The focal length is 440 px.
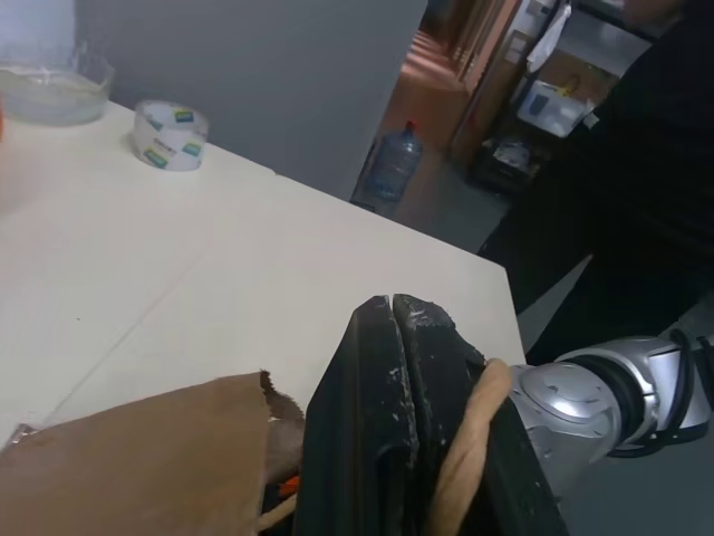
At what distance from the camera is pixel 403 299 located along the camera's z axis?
8.5 centimetres

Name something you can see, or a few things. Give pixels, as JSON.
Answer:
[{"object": "tan cord handle", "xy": [469, 437]}]

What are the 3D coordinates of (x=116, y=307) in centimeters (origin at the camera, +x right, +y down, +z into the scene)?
(-20.7, 3.1, 37.9)

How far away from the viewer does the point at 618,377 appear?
26.4 centimetres

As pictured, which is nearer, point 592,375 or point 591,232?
point 592,375

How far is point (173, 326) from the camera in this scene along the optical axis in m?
0.385

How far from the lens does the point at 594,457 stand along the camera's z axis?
0.235 meters

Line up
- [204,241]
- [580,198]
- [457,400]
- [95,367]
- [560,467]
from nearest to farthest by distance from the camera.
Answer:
[457,400] < [560,467] < [95,367] < [204,241] < [580,198]

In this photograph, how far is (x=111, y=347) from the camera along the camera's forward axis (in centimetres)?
34.6

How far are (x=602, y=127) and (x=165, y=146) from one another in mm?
766

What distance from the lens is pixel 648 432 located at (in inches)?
10.76

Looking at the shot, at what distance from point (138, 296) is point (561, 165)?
0.807 metres

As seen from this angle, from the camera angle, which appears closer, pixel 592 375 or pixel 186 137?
pixel 592 375

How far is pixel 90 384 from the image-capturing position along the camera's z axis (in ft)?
1.033

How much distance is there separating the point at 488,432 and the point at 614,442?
24.1 centimetres

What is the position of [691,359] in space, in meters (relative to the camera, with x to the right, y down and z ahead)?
(0.224, 0.058, 0.292)

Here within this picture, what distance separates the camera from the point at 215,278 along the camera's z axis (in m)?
0.454

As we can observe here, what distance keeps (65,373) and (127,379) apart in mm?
42
